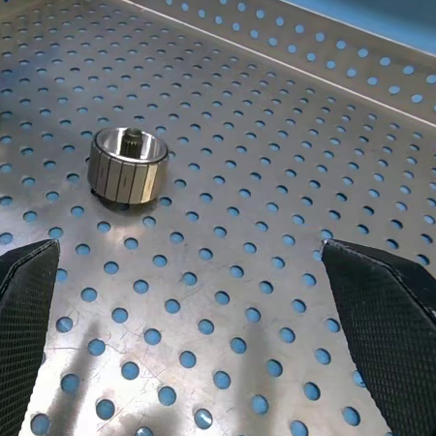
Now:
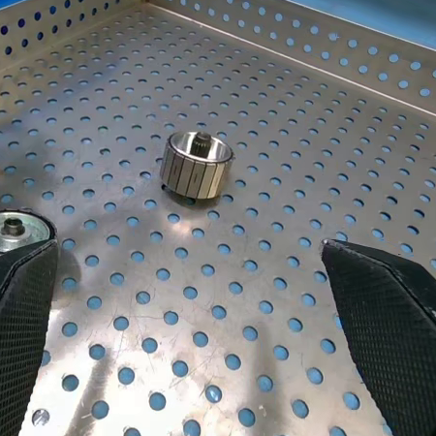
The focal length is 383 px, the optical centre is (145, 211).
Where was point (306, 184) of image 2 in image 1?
[253, 182]
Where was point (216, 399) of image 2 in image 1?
out of view
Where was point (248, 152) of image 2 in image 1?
[189, 148]
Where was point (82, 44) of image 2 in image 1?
[8, 28]
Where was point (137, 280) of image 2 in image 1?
[58, 303]
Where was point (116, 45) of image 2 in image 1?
[47, 29]
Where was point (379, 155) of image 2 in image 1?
[328, 148]
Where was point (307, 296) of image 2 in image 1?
[252, 311]
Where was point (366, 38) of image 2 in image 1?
[314, 23]
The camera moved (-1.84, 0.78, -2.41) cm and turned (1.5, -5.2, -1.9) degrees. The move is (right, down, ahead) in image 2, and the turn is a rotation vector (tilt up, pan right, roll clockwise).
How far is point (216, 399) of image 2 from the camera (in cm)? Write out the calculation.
Same point in image 1: out of view, so can't triangulate
Estimated depth: about 14.7 cm
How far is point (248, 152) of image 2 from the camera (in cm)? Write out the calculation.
Same point in image 1: (189, 148)
Lens distortion: small
Corrected for the turn = (189, 148) rotated by (-1.5, 5.2, 1.9) degrees = (226, 159)
Parallax in x = 226 - 248 = -22 px
Pixels from centre = 226 - 145 = 81 px
Depth = (focal length * move right - pixels from centre * move ahead) / parallax = (383 * (-1.84) - 81 * (-2.41)) / (-22) = (-704.72 - (-195.21)) / (-22) = -509.51 / (-22) = 23.2 cm
